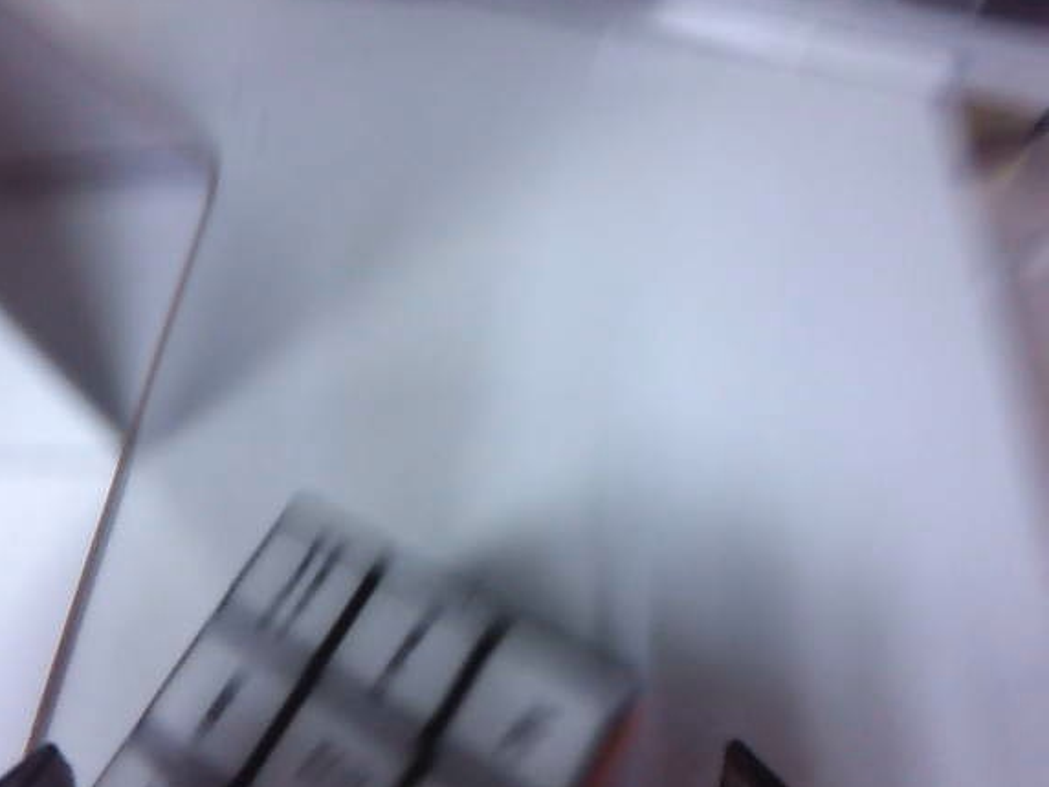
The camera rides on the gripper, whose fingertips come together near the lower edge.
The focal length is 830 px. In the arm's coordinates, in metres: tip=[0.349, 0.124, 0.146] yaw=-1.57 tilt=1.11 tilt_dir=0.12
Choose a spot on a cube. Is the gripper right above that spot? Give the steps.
Cube: pixel (353, 725)
Where the gripper would land: (411, 761)
Offset right in the picture ≈ -0.008 m
Offset up in the picture ≈ 0.005 m
Picture right, in the arm's axes = (cos(yaw), sin(yaw)) = (cos(-1.57), sin(-1.57)) = (0.001, -1.000)
Picture up, in the arm's axes = (-sin(yaw), cos(yaw)) = (1.000, 0.001)
Move = offset right × picture right + offset up × picture up = -0.008 × (0.001, -1.000) + 0.005 × (1.000, 0.001) = (0.005, 0.008) m
New position = tip + move = (0.349, 0.124) + (0.005, 0.008) = (0.354, 0.132) m
Distance to move = √(0.005² + 0.008²) = 0.009 m
Lined up (within 0.02 m)? 0.009 < 0.02, so yes
